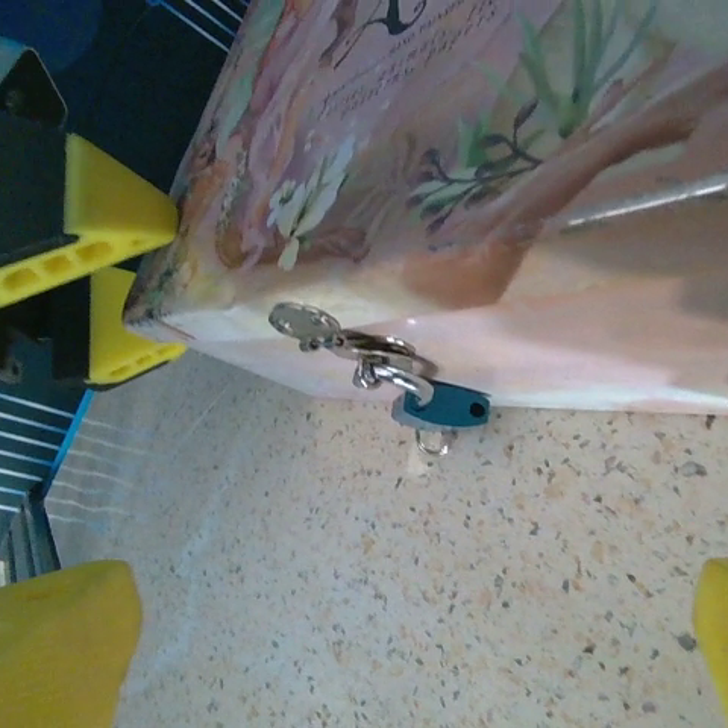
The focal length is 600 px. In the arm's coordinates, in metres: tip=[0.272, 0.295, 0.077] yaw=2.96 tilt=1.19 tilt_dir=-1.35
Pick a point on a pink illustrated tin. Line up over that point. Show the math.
Pink illustrated tin: at (601, 184)
Going straight down, the gripper lands at: (624, 636)
Gap right in the image ≈ 0.050 m, ignoring height (the point only appears left of the landing spot because of the viewpoint)
Gap up in the image ≈ 0.037 m
Image right, in the arm's axes = (cos(yaw), sin(yaw)) = (cos(2.96), sin(2.96)) = (-0.984, 0.181)
Image up, in the arm's axes = (-sin(yaw), cos(yaw)) = (-0.181, -0.984)
Move = gap right × image right + gap up × image up = 0.050 × (-0.984, 0.181) + 0.037 × (-0.181, -0.984) = (-0.056, -0.027) m
New position = tip + move = (0.272, 0.295) + (-0.056, -0.027) = (0.216, 0.268) m
Length of the move = √((-0.056)² + (-0.027)²) = 0.062 m
Lined up already (within 0.02 m)? 0.062 ≥ 0.02, so no
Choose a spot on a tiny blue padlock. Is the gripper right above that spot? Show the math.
Tiny blue padlock: at (446, 405)
Going straight down, the gripper lands at: (624, 636)
Gap right in the image ≈ -0.027 m
Gap up in the image ≈ 0.059 m
Image right, in the arm's axes = (cos(yaw), sin(yaw)) = (cos(2.96), sin(2.96)) = (-0.984, 0.181)
Image up, in the arm's axes = (-sin(yaw), cos(yaw)) = (-0.181, -0.984)
Move = gap right × image right + gap up × image up = -0.027 × (-0.984, 0.181) + 0.059 × (-0.181, -0.984) = (0.016, -0.063) m
New position = tip + move = (0.272, 0.295) + (0.016, -0.063) = (0.288, 0.232) m
Length of the move = √(0.016² + (-0.063)²) = 0.065 m
Lined up (within 0.02 m)? 0.065 ≥ 0.02, so no
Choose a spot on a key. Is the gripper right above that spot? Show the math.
Key: at (434, 442)
Going straight down, the gripper lands at: (624, 636)
Gap right in the image ≈ -0.055 m
Gap up in the image ≈ 0.066 m
Image right, in the arm's axes = (cos(yaw), sin(yaw)) = (cos(2.96), sin(2.96)) = (-0.984, 0.181)
Image up, in the arm's axes = (-sin(yaw), cos(yaw)) = (-0.181, -0.984)
Move = gap right × image right + gap up × image up = -0.055 × (-0.984, 0.181) + 0.066 × (-0.181, -0.984) = (0.042, -0.075) m
New position = tip + move = (0.272, 0.295) + (0.042, -0.075) = (0.314, 0.220) m
Length of the move = √(0.042² + (-0.075)²) = 0.086 m
Lined up (within 0.02 m)? 0.086 ≥ 0.02, so no
